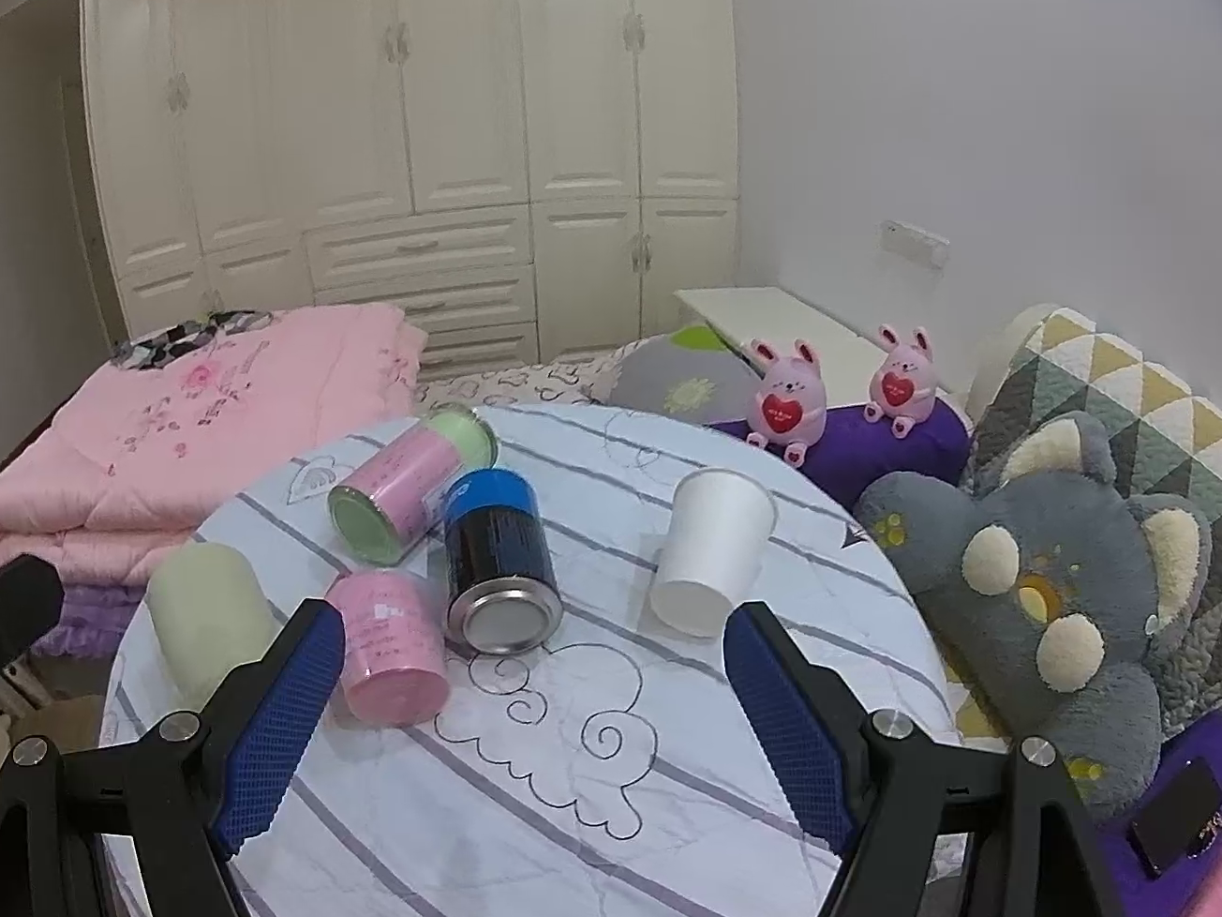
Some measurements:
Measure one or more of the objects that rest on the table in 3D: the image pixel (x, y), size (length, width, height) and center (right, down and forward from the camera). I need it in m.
1. black and blue can: [505, 598], [0.101, 0.059, 0.057], [-0.068, 0.065, 0.342] m

